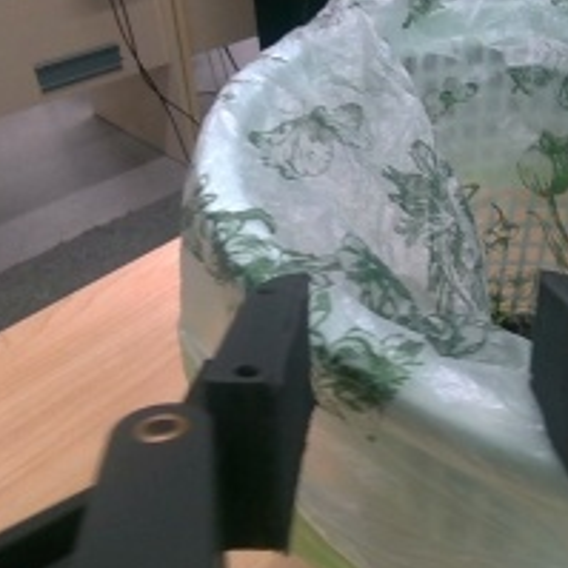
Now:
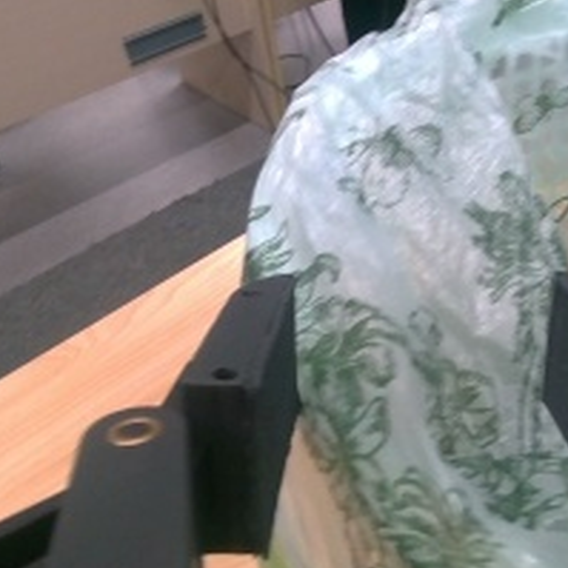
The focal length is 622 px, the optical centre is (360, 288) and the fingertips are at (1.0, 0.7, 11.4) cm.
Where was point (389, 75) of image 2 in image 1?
[317, 62]
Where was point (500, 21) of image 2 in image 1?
[409, 24]
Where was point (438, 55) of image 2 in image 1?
[358, 45]
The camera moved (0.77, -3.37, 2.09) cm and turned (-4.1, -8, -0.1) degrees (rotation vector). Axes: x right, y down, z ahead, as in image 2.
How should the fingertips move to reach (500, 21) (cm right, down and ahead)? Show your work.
Same point in image 1: (409, 24)
Lens distortion: small
With the camera's turn undone = (409, 24) rotated by (4.1, 8, 0.1) degrees = (502, -37)
Shift in y = -37 - 21 = -58 px
Pixels from centre = -37 - 288 = -325 px
Depth = (focal length * move down - pixels from centre * move ahead) / shift = (622 * (-3.37) - (-325) * 2.09) / (-58) = (-2096.14 - (-679.25)) / (-58) = -1416.89 / (-58) = 24.4 cm
Right of the camera = (x - centre x) * depth / focal length = (500 - 360) * 24.4 / 622 = 5.5 cm
Down from the camera = (y - centre y) * depth / focal length = (21 - 288) * 24.4 / 622 = -10.5 cm
From the fingertips = (right, down, depth) - fingertips = (5.5, -10.5, 24.4) - (1.0, 0.7, 11.4) = (4.5, -11.2, 13.0) cm
If I closed now, would that point be between the fingertips? no
